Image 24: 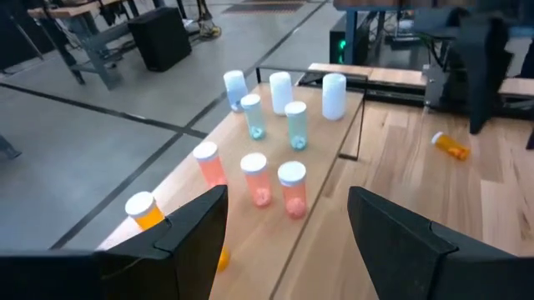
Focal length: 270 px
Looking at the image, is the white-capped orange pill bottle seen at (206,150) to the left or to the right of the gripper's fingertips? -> Left.
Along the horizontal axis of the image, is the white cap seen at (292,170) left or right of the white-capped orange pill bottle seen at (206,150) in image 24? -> Right.
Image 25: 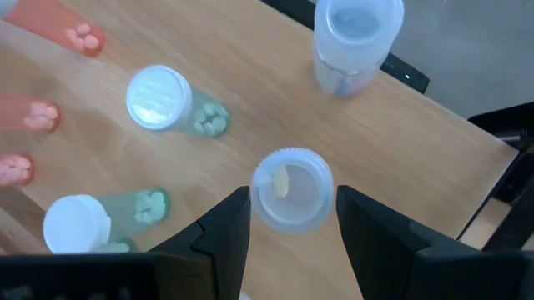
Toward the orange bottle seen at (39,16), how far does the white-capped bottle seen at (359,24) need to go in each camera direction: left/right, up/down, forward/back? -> 15.5 centimetres to the left, then 2.5 centimetres up, then 4.3 centimetres forward.
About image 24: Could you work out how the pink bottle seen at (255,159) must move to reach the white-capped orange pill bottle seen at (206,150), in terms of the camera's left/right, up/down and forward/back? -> 5.4 centimetres to the left, then 0.9 centimetres up, then 2.2 centimetres forward.
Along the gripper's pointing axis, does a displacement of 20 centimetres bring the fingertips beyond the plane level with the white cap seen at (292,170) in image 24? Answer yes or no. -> Yes.
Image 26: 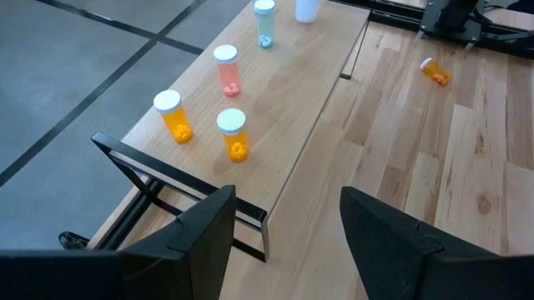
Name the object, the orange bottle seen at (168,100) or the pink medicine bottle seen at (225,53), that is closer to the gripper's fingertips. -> The orange bottle.
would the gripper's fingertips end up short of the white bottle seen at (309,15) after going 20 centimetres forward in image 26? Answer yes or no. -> Yes.
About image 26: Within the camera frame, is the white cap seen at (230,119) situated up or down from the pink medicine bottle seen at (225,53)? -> Down.
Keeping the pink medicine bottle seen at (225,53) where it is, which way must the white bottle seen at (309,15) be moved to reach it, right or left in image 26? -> Left.
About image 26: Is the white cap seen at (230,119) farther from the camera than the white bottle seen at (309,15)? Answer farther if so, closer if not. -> Closer.
